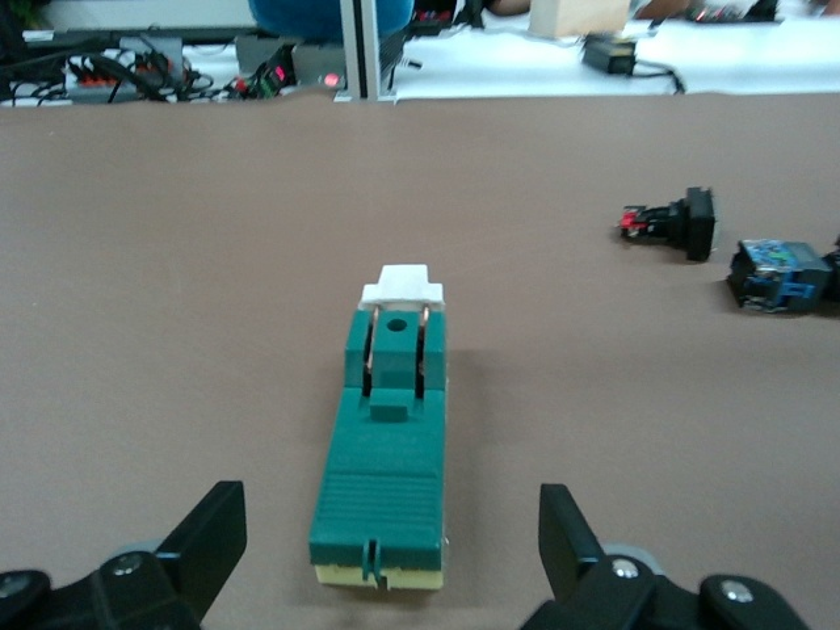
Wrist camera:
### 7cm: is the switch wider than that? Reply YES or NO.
NO.

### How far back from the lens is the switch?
18.9cm.

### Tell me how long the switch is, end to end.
13.2cm.

